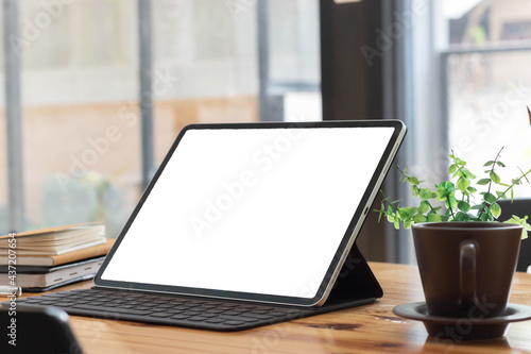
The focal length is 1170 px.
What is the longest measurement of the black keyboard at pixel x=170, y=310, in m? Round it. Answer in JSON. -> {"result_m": 0.32}
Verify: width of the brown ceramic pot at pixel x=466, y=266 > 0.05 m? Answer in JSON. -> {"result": true}
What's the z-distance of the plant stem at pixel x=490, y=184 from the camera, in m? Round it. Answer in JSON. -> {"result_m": 1.15}
